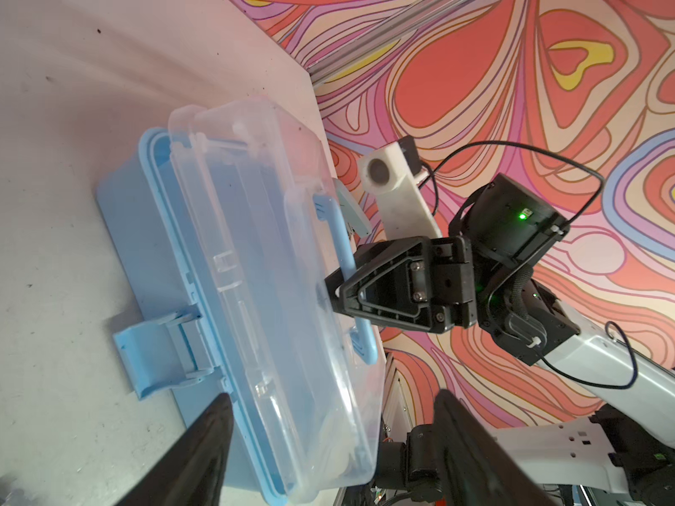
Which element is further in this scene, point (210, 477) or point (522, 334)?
point (522, 334)

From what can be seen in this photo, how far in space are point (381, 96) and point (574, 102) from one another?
40.3cm

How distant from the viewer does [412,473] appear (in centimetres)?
41.5

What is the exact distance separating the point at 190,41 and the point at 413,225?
13.25 inches

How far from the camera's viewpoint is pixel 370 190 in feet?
0.791

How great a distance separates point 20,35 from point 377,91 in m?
0.664

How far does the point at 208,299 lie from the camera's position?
0.550ft

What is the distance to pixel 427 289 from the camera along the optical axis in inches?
8.63

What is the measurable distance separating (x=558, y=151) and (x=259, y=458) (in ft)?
2.416

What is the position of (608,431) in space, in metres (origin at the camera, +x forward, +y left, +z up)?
(0.362, -0.337, -0.208)

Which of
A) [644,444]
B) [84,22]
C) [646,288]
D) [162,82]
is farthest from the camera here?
[646,288]

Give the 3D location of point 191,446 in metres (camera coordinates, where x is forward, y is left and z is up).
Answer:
(0.068, 0.035, -0.044)

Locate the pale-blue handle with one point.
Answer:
(337, 236)

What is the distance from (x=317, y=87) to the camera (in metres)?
0.767

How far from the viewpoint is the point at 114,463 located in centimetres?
17.9

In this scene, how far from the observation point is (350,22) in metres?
0.626

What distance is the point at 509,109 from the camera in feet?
2.042

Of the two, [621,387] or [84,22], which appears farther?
[621,387]
